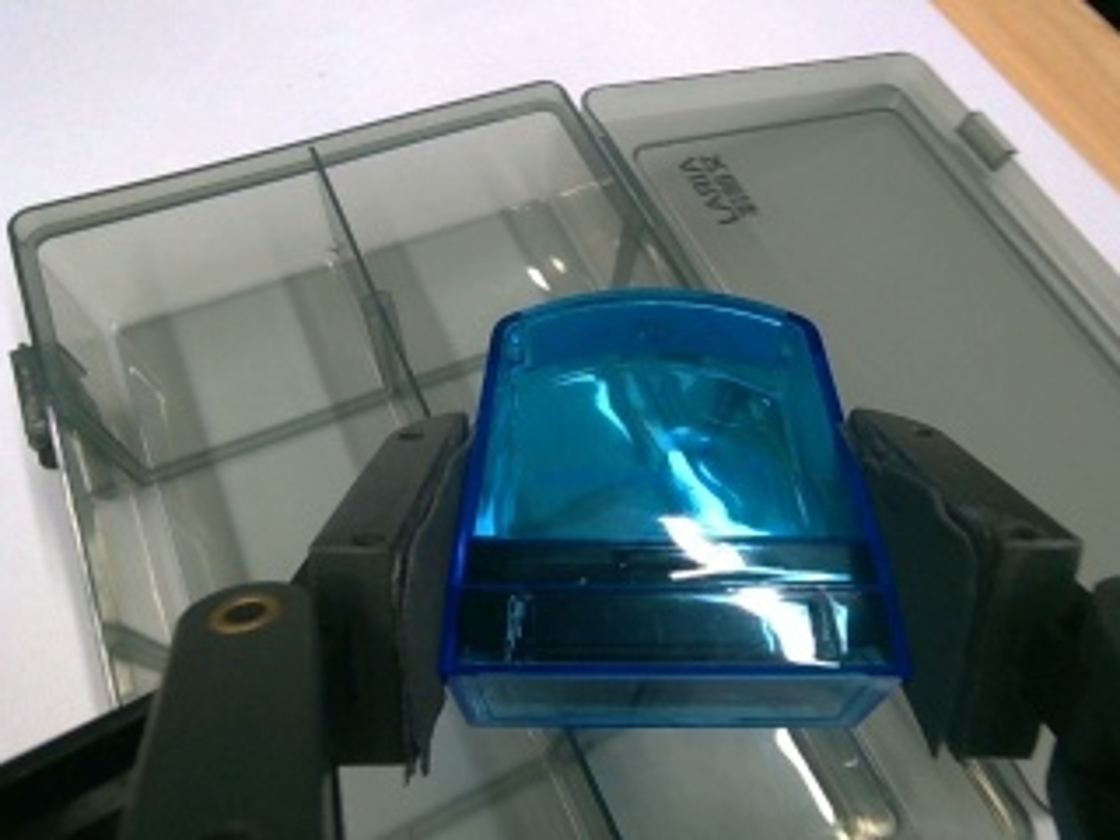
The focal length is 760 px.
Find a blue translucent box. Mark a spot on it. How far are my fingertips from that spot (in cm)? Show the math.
Where the fingertips would meet: pixel (654, 464), depth ≈ 11.2 cm
Blue translucent box: pixel (673, 600), depth ≈ 8.1 cm
Ahead = object depth - fingertip depth = 8.1 - 11.2 = -3.1 cm
Right of the fingertips ≈ 0.0 cm
Down from the fingertips ≈ 1.3 cm
Straight-line distance = √(ahead² + right² + down²) = √((-3.1)² + 0.0² + 1.3²) = 3.4 cm
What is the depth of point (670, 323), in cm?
10.2
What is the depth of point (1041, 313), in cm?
23.1
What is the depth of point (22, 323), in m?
0.20
